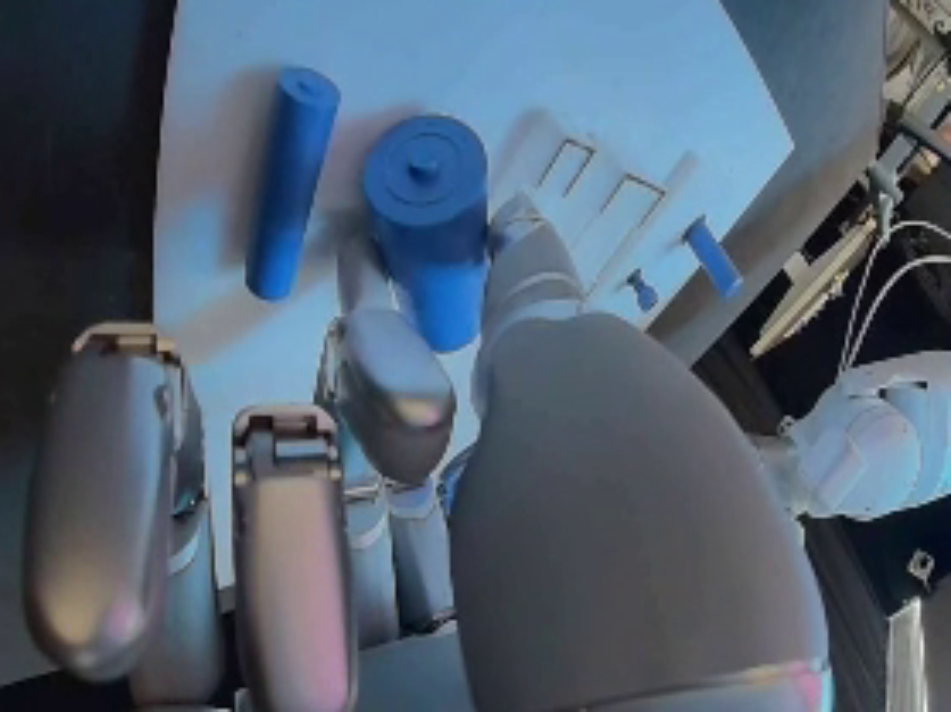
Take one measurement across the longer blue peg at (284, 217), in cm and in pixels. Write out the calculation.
Actual size ≈ 5.2 cm
Edges: (269, 301), (311, 70)
Size in pixels = √((311 - 269)² + (301 - 70)²) = 235 px
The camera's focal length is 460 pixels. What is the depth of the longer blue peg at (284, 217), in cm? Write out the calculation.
Depth = focal length × actual size / size in pixels = 460 × 5.2 / 235 = 10.2 cm
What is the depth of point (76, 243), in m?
0.089
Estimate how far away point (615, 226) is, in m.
0.185
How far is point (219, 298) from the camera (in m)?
0.125
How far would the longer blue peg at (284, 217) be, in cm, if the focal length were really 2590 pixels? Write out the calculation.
Depth = focal length × actual size / size in pixels = 2590 × 5.2 / 235 = 57.3 cm
